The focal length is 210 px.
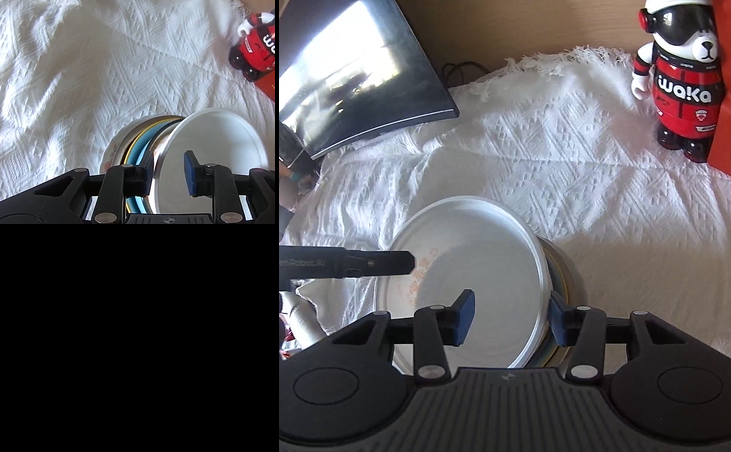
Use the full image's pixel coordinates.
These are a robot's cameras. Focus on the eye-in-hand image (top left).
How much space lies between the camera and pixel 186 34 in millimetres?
399

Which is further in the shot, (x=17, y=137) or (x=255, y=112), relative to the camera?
(x=255, y=112)

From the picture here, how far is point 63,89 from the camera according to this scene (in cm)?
28.5

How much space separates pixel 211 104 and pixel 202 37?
0.457ft

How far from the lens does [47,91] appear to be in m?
0.272

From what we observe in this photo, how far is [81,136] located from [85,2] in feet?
0.688

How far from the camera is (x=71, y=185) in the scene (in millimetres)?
83

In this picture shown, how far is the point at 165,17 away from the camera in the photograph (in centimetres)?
38.2

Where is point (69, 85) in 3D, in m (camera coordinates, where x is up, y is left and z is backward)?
(0.037, 0.099, -0.293)

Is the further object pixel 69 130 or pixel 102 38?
pixel 102 38

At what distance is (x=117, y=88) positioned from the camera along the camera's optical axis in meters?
0.338

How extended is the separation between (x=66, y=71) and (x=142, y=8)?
0.188m

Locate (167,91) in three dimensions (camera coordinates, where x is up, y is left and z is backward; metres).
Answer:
(0.036, -0.052, -0.367)

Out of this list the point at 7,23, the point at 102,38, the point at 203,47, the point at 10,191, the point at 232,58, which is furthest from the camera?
the point at 232,58

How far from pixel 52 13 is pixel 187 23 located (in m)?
0.260

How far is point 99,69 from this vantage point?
33.4 cm

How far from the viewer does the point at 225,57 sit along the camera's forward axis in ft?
1.483
